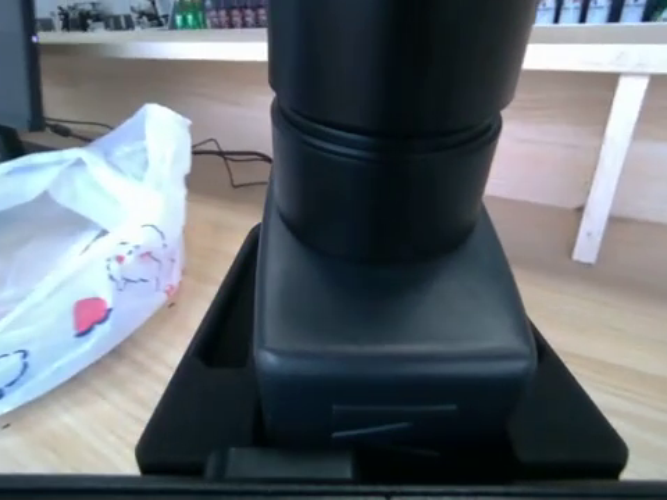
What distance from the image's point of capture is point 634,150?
42.5 cm

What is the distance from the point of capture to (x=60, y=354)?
0.971ft

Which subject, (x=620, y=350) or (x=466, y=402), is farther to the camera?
(x=620, y=350)

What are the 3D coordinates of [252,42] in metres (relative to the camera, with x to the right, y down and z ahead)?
(-0.090, -0.230, 0.495)

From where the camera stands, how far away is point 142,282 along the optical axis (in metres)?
0.34

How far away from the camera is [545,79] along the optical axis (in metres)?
0.42

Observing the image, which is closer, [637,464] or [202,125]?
[637,464]

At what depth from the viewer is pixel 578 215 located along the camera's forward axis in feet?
1.50

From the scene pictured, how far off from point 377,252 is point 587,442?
0.04 metres

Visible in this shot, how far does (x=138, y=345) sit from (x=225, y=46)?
1.131 ft

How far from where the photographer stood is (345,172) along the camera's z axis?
0.06m

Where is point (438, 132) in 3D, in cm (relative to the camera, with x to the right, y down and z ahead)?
(1.4, -1.5, 6.0)

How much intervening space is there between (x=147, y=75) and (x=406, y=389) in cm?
78.6

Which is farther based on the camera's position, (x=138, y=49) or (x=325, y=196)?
(x=138, y=49)

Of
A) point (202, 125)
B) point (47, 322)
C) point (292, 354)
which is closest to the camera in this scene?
point (292, 354)

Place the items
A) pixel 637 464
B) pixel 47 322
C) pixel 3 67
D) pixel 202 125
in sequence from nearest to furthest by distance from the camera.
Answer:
pixel 637 464, pixel 47 322, pixel 3 67, pixel 202 125

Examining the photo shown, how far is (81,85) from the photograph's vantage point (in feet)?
2.75

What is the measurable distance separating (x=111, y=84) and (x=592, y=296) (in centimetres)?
80.2

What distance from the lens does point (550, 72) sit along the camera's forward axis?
41.2 centimetres

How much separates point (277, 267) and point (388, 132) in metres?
0.03

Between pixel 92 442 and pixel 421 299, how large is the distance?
28.7cm

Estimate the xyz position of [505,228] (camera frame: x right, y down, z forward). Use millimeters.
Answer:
(168, -21, 446)

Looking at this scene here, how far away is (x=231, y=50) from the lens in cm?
50.4
